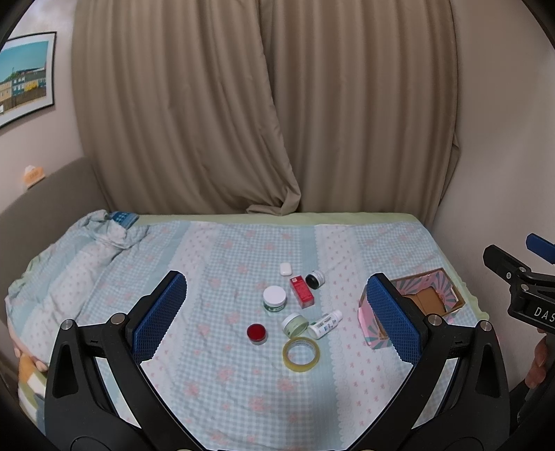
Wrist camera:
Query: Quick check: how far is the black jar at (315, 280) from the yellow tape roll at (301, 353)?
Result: 26.6 cm
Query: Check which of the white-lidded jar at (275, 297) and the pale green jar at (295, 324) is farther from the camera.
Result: the white-lidded jar
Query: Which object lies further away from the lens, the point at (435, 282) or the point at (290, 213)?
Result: the point at (290, 213)
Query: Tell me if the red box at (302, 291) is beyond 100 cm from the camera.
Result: no
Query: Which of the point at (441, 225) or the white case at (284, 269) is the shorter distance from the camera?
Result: the white case at (284, 269)
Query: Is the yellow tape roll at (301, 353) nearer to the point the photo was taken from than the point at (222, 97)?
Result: yes
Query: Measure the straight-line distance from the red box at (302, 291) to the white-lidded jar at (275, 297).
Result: 9.4 cm
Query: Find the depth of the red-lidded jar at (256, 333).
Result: 55.8 cm
